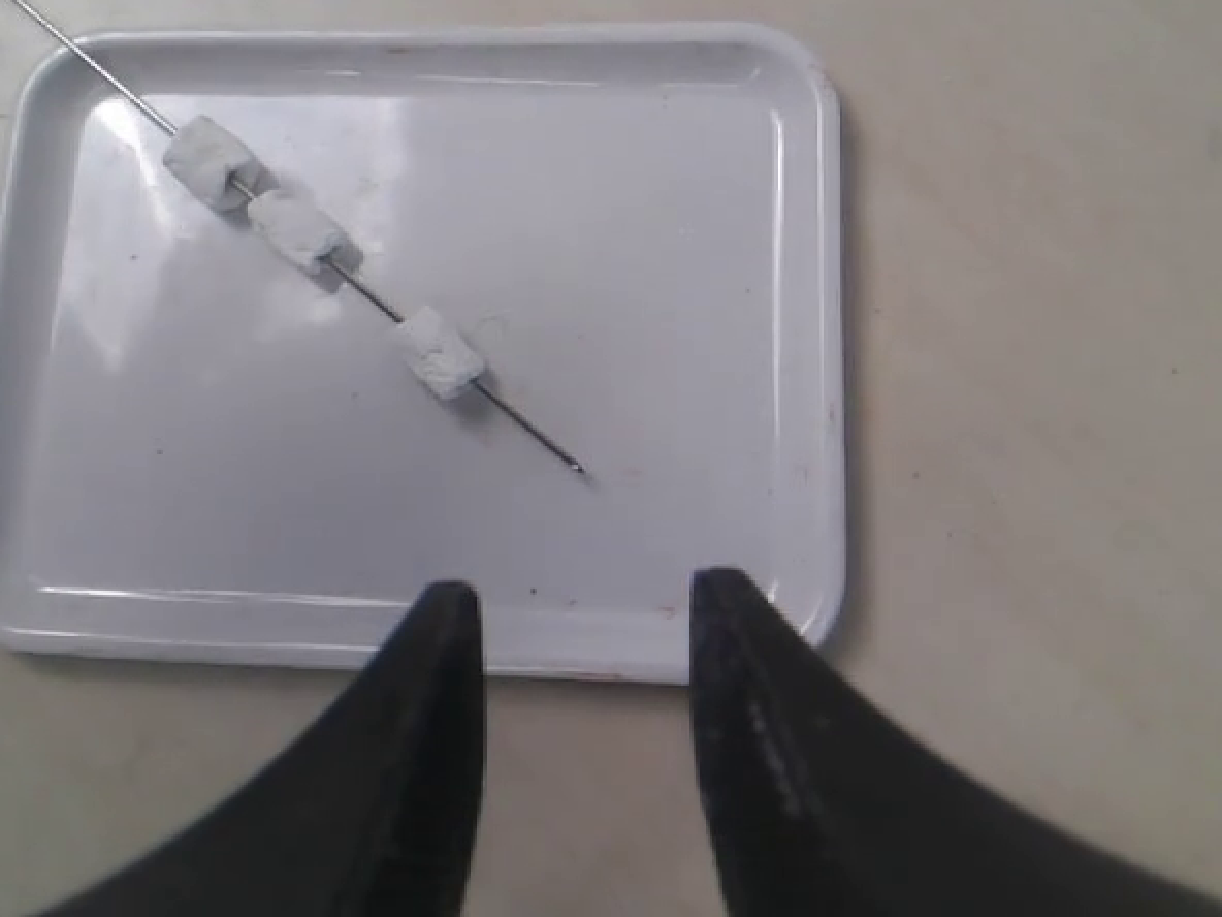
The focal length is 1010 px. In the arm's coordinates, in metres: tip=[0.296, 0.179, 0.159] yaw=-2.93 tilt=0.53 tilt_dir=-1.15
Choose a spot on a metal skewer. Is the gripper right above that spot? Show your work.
Metal skewer: pixel (131, 96)
Spot straight below the gripper: (639, 598)
Offset right in the picture: about -0.168 m
Offset up in the picture: about 0.157 m
Picture right, in the arm's axes = (cos(yaw), sin(yaw)) = (cos(-2.93), sin(-2.93)) = (-0.978, -0.210)
Picture up, in the arm's axes = (-sin(yaw), cos(yaw)) = (0.210, -0.978)
Move = offset right * picture right + offset up * picture up = -0.168 * (-0.978, -0.210) + 0.157 * (0.210, -0.978) = (0.197, -0.118) m
Target = tip + move = (0.296, 0.179) + (0.197, -0.118) = (0.493, 0.061) m
Distance to move = sqrt(0.197^2 + (-0.118)^2) = 0.230 m
Lined up (within 0.02 m)? 0.230 >= 0.02, so no
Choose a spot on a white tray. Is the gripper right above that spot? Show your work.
White tray: pixel (209, 471)
Spot straight below the gripper: (639, 598)
Offset right in the picture: about -0.131 m
Offset up in the picture: about 0.034 m
Picture right, in the arm's axes = (cos(yaw), sin(yaw)) = (cos(-2.93), sin(-2.93)) = (-0.978, -0.210)
Picture up, in the arm's axes = (-sin(yaw), cos(yaw)) = (0.210, -0.978)
Move = offset right * picture right + offset up * picture up = -0.131 * (-0.978, -0.210) + 0.034 * (0.210, -0.978) = (0.135, -0.006) m
Target = tip + move = (0.296, 0.179) + (0.135, -0.006) = (0.431, 0.173) m
Distance to move = sqrt(0.135^2 + (-0.006)^2) = 0.135 m
Lined up (within 0.02 m)? 0.135 >= 0.02, so no
